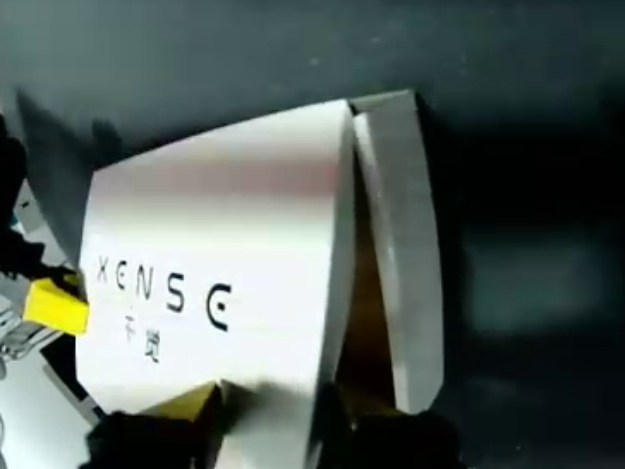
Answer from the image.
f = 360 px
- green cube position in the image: green cube not visible
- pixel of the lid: 208,274
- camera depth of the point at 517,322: 0.131 meters
